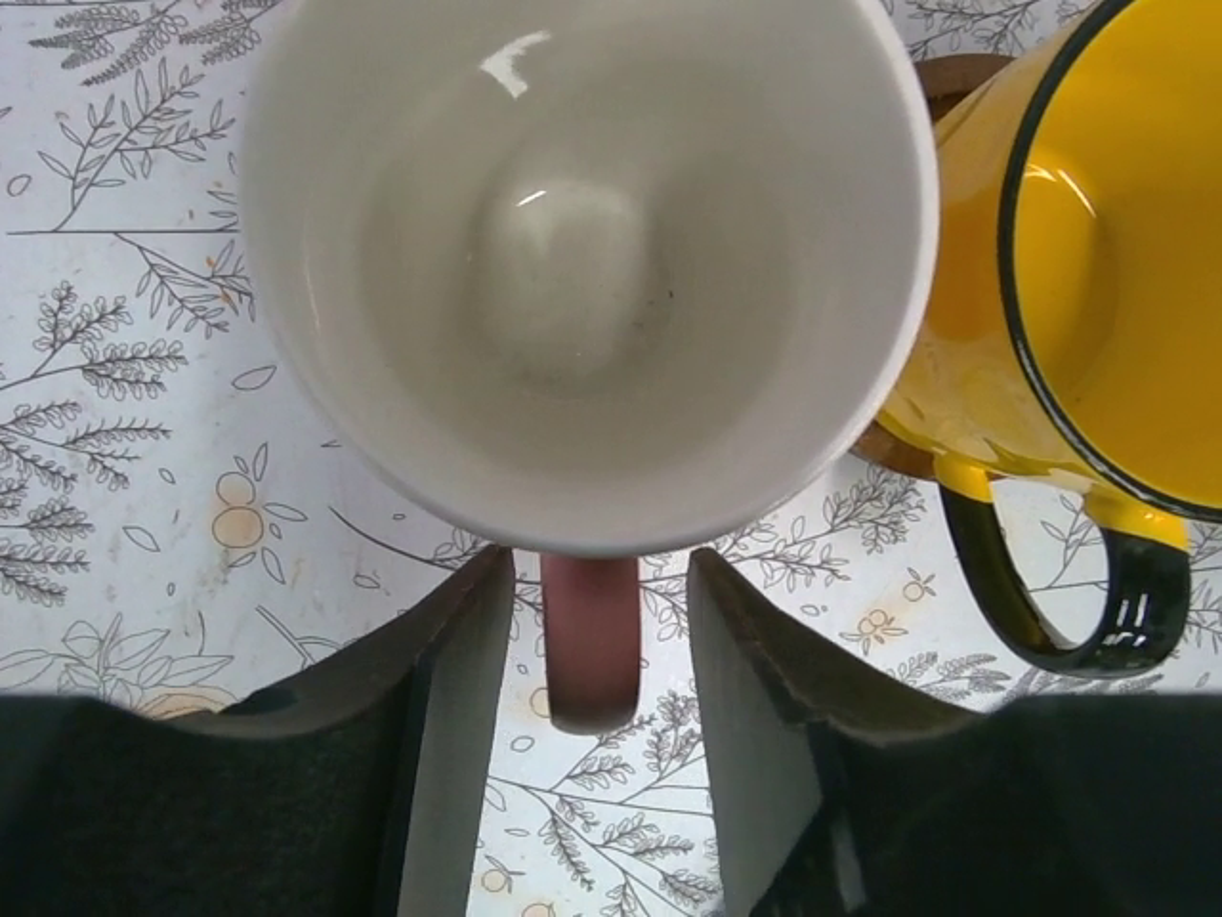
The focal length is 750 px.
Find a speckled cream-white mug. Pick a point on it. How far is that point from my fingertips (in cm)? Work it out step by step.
Where the fingertips would meet: at (596, 561), depth ≈ 14.9 cm
Speckled cream-white mug: at (592, 256), depth ≈ 15.1 cm
Ahead = object depth - fingertip depth = 15.1 - 14.9 = 0.2 cm
Right of the fingertips ≈ -0.1 cm
Down from the fingertips ≈ -6.2 cm
Straight-line distance = √(ahead² + right² + down²) = √(0.2² + (-0.1)² + (-6.2)²) = 6.2 cm
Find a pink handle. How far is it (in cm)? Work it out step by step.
Position in the image: (592, 597)
Edge pixels: (544, 645), (639, 641)
Size in pixels = √((639 - 544)² + (645 - 641)²) = 95 px
Real size ≈ 1.7 cm
Depth = focal length × real size / size in pixels = 750 × 1.7 / 95 = 13.4 cm
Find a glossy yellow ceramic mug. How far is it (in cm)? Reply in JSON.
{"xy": [1062, 363], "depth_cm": 18.9}
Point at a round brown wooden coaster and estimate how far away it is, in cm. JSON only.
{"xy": [948, 77], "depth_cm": 18.4}
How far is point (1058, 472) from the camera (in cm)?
12.4
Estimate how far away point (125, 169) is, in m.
0.178
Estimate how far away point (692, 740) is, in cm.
20.9
